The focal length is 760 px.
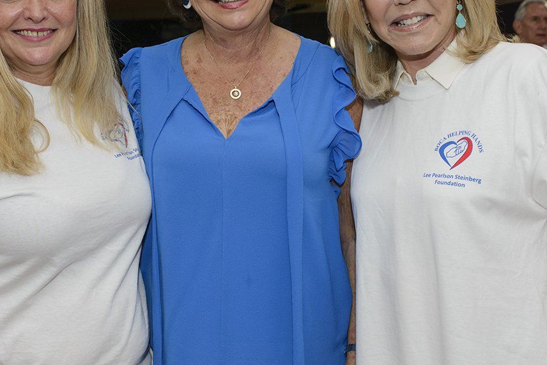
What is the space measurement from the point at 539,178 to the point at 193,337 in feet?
2.15

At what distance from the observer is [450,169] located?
128 cm

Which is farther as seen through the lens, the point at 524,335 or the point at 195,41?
the point at 195,41

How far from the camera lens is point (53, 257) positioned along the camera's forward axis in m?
1.24

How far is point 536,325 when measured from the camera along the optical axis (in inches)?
50.2

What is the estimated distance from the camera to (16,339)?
4.12 ft

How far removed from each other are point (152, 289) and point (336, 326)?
0.35m

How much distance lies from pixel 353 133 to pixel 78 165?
0.51 metres

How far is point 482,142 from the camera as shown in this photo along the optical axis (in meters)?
1.27

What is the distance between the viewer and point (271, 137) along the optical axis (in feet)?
4.47

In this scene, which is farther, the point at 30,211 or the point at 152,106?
the point at 152,106

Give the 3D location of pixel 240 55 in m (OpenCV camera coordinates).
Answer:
(-0.07, -0.25, 1.47)

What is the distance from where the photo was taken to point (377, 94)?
4.68ft

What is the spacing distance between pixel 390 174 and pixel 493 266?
0.76 ft

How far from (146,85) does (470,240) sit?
0.67m

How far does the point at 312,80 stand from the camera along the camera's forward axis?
144cm

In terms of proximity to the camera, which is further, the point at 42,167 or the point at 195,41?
the point at 195,41

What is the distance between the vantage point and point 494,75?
129 centimetres

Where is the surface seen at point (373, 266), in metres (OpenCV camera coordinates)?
(0.18, 0.15, 1.38)

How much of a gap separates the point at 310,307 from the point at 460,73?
0.50 m

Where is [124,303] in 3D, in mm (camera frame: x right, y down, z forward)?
(-261, 210, 1327)
